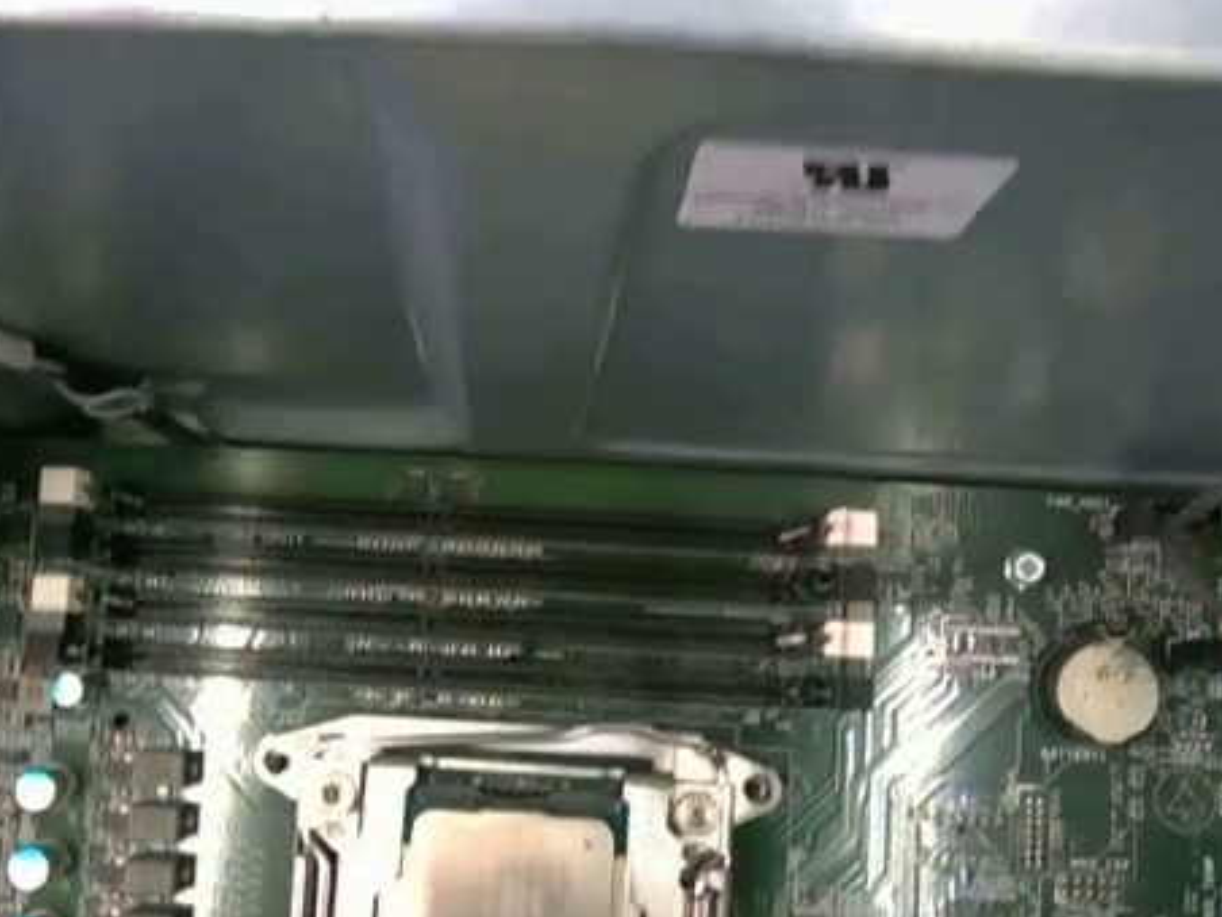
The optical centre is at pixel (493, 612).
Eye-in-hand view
Identify the coin battery and give its position relative to the camera as x, y, z in cm, using the axes x right, y down, z forward.
[11.7, 1.4, 20.5]

